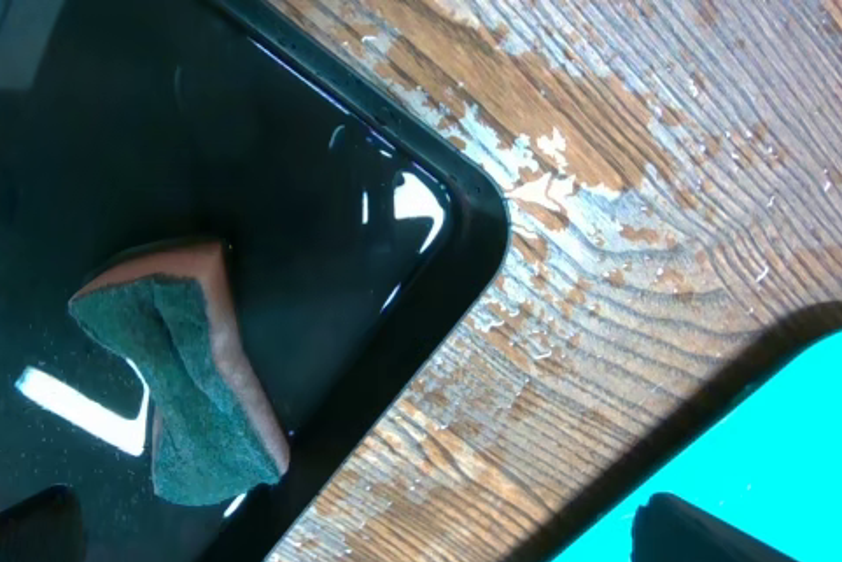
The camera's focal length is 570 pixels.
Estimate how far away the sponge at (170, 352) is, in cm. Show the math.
Real size ≈ 9.8 cm
Endpoints: (137, 250), (219, 503)
Size in pixels = √((219 - 137)² + (503 - 250)²) = 266 px
Distance = focal length · real size / size in pixels = 570 · 9.8 / 266 = 21.0 cm
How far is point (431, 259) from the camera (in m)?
0.214
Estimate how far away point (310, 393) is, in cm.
23.1
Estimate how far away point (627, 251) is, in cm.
22.7
